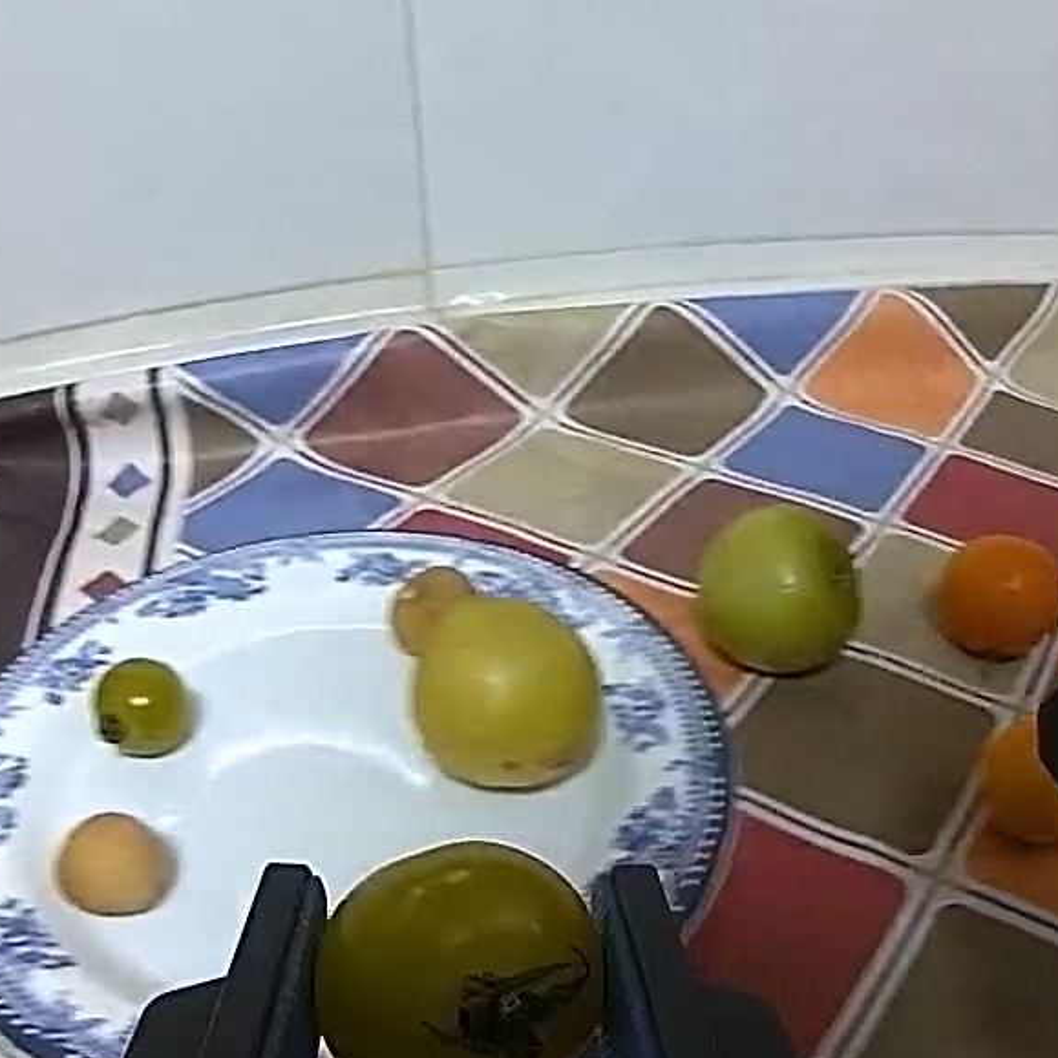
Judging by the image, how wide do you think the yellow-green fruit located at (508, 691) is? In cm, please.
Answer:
4.9cm
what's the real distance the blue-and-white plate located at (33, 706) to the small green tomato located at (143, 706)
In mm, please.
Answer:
46mm
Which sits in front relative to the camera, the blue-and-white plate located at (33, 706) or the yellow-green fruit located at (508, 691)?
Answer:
the yellow-green fruit
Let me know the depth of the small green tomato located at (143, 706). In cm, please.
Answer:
30.5cm
